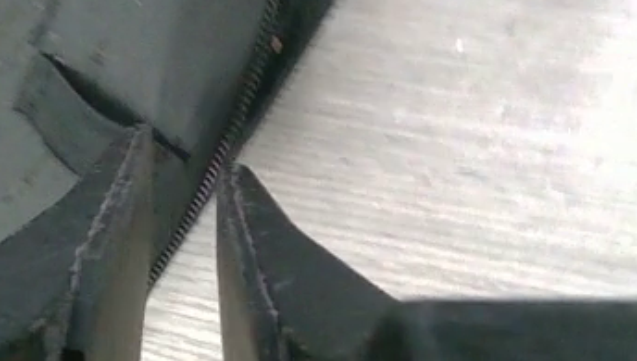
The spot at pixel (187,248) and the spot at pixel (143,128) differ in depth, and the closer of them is the spot at pixel (143,128).
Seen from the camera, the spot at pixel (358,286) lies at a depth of 89 millimeters.
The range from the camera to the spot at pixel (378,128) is 185 millimeters.
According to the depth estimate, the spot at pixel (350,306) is 83 millimeters from the camera.
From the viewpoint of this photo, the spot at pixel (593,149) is 184 millimeters away.
